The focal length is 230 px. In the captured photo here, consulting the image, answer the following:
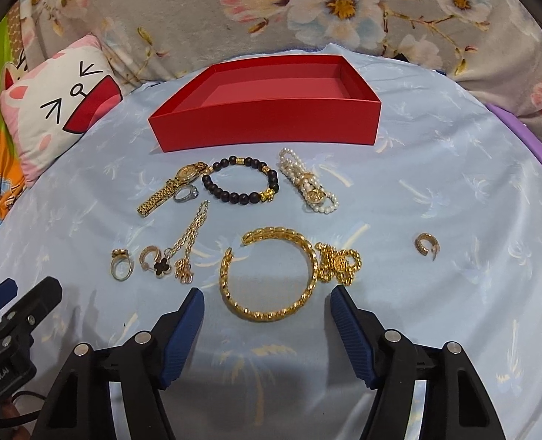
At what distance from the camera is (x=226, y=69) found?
1.186 feet

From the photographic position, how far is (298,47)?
43.8 cm

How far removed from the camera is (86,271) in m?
0.15

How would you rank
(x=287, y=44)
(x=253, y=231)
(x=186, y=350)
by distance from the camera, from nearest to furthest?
1. (x=186, y=350)
2. (x=253, y=231)
3. (x=287, y=44)

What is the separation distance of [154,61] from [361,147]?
597mm

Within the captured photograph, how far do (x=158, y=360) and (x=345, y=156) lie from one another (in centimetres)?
20.9

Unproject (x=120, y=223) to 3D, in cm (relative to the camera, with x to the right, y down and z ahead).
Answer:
(-13.7, 0.1, 17.8)

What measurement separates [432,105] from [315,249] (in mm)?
356

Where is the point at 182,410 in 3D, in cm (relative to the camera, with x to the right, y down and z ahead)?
(-4.6, 9.9, 8.2)

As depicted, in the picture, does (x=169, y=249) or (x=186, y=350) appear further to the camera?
(x=169, y=249)

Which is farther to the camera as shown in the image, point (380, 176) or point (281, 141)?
point (281, 141)

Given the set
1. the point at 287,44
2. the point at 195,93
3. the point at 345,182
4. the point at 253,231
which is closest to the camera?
the point at 253,231

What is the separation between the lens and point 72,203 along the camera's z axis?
216mm

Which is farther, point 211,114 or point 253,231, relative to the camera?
point 211,114

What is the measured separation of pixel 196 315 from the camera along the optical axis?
0.335 feet

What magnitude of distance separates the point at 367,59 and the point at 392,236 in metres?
0.46

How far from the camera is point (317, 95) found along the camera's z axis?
0.30 m

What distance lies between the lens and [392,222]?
0.486 feet

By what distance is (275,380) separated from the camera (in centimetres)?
9.2

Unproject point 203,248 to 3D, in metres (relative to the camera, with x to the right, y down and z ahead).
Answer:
(-0.046, 0.019, 0.150)

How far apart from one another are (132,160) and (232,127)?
14.4cm

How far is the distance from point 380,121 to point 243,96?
21.2 cm

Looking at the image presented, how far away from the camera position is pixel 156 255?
149 mm
